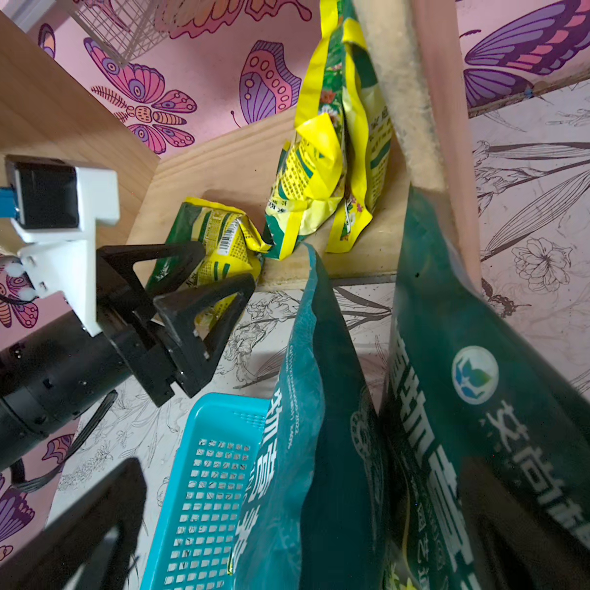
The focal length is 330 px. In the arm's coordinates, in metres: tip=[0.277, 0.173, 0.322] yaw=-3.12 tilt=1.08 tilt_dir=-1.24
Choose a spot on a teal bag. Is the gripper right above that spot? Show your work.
Teal bag: at (313, 515)
Spot straight below the gripper: (400, 488)
Error right in the image ~ -0.014 m
Error up in the image ~ -0.010 m
Image right, in the arm's axes = (cos(yaw), sin(yaw)) = (cos(-3.12), sin(-3.12)) = (-1.000, -0.022)
Image up, in the arm's axes = (-sin(yaw), cos(yaw)) = (0.022, -1.000)
Move = error right * image right + error up * image up = -0.014 * (-1.000, -0.022) + (-0.010) * (0.022, -1.000) = (0.014, 0.010) m
New position = tip + move = (0.277, 0.173) + (0.014, 0.010) = (0.291, 0.183) m
Length of the move = sqrt(0.014**2 + 0.010**2) = 0.017 m
Lined up (within 0.02 m)? 0.017 < 0.02, so yes
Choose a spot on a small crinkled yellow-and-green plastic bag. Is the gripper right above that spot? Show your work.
Small crinkled yellow-and-green plastic bag: at (307, 193)
Spot straight below the gripper: (400, 488)
Error right in the image ~ -0.015 m
Error up in the image ~ 0.136 m
Image right, in the arm's axes = (cos(yaw), sin(yaw)) = (cos(-3.12), sin(-3.12)) = (-1.000, -0.022)
Image up, in the arm's axes = (-sin(yaw), cos(yaw)) = (0.022, -1.000)
Move = error right * image right + error up * image up = -0.015 * (-1.000, -0.022) + 0.136 * (0.022, -1.000) = (0.018, -0.136) m
New position = tip + move = (0.277, 0.173) + (0.018, -0.136) = (0.295, 0.037) m
Length of the move = sqrt(0.018**2 + (-0.136)**2) = 0.137 m
Lined up (within 0.02 m)? 0.137 >= 0.02, so no
